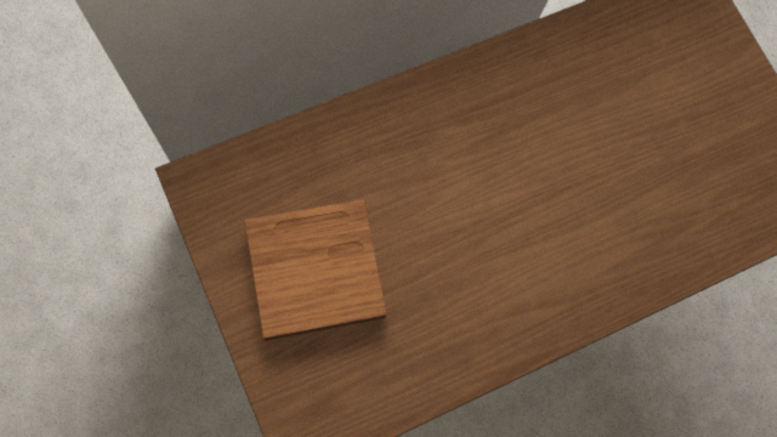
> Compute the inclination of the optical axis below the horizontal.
~75°
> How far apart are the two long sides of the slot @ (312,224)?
~0.026 m
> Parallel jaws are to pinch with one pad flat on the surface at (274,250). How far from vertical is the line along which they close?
~0°
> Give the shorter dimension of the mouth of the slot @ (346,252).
~0.028 m
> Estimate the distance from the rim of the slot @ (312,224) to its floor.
~0.004 m
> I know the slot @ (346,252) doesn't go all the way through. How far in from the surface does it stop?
~0.004 m
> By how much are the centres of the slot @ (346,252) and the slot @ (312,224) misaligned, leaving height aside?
~0.065 m
